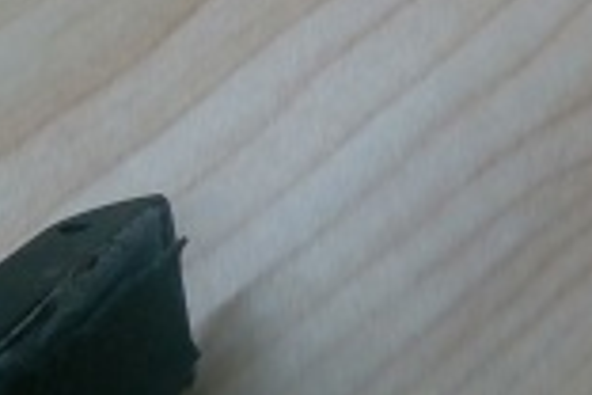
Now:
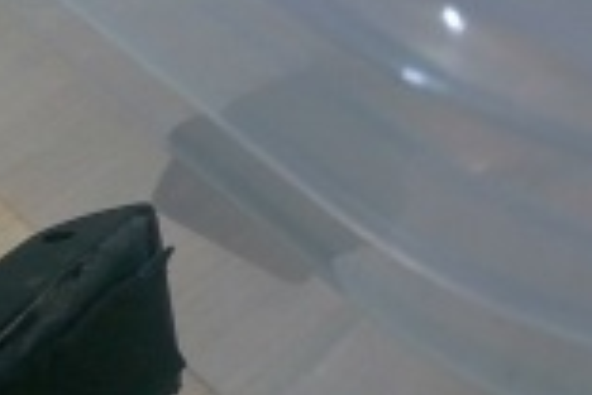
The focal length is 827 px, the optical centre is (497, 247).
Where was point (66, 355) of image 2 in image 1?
on the gripper
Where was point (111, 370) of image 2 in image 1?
on the gripper
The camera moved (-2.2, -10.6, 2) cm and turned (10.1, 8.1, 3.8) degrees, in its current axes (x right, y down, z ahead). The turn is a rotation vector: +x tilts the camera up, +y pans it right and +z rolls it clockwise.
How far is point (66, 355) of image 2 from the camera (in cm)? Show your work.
Same point in image 1: it moves with the camera, so can't triangulate
Depth ≈ 7.0 cm
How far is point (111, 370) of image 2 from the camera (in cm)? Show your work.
Same point in image 1: it moves with the camera, so can't triangulate
Depth ≈ 7.5 cm
